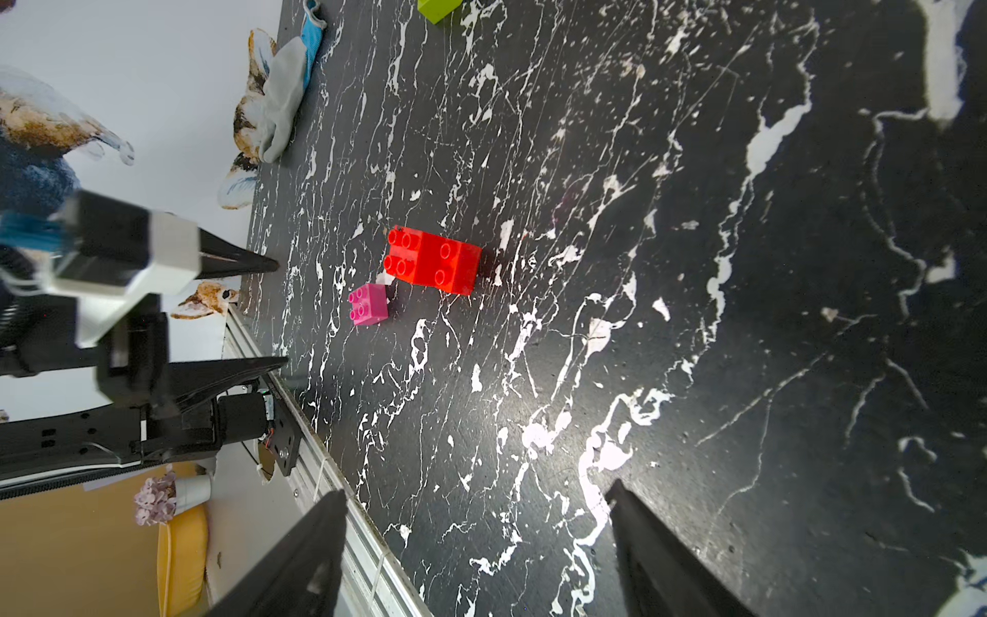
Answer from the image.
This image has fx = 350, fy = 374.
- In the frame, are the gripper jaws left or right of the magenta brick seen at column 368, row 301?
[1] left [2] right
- [2]
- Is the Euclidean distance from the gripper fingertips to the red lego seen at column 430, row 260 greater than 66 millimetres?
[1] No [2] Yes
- [2]
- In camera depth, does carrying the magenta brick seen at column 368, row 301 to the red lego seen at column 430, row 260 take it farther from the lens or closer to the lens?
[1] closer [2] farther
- [1]
